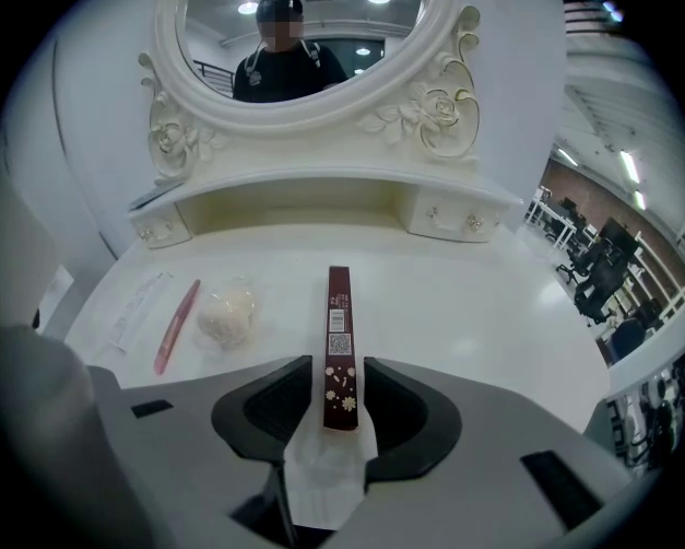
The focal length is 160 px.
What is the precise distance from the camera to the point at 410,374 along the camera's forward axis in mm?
78

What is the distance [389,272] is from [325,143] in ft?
0.79

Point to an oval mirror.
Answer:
(311, 39)

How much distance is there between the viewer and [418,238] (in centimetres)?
23.5

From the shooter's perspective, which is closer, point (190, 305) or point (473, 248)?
point (190, 305)

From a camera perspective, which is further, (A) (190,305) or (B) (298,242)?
(B) (298,242)

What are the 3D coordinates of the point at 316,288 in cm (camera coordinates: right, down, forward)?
(-2.7, 1.4, 16.6)

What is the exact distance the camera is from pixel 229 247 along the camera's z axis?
21.8 centimetres

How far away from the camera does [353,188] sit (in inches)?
11.28

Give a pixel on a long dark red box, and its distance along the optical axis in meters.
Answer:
(340,334), 0.113 meters

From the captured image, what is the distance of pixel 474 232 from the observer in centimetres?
21.5

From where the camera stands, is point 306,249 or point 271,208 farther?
point 271,208

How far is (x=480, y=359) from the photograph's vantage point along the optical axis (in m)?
0.11

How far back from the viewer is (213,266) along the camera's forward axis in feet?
0.62

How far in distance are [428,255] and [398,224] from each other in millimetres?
82

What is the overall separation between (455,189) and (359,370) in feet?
0.74

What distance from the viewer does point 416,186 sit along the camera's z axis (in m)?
0.19

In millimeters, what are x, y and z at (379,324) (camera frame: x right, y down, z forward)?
(32, 43, 138)

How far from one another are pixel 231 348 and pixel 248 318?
31 mm

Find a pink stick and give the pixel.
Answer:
(178, 325)

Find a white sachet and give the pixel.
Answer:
(138, 310)
